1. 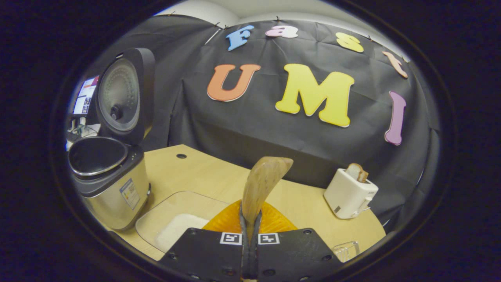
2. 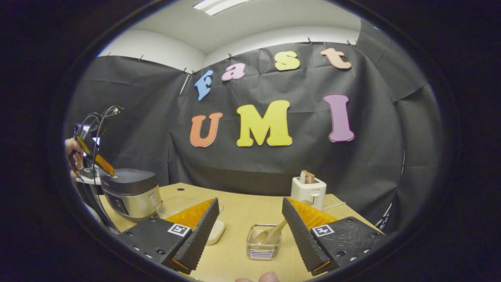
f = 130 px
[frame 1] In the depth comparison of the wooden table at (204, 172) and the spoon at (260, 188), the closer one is the spoon.
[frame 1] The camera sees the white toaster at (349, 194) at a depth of 30.9 cm.
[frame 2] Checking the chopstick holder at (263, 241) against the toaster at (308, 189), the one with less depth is the chopstick holder.
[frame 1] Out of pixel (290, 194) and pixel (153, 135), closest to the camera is pixel (290, 194).
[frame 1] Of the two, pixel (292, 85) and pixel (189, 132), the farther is pixel (189, 132).
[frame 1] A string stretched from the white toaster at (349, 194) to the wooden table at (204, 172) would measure 54.5 cm.
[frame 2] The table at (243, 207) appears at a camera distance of 55.8 cm.
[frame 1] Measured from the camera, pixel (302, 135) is 52.9 cm away.
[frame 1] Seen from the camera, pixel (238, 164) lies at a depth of 69.5 cm.
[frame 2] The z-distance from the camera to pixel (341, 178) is 56.7 cm.
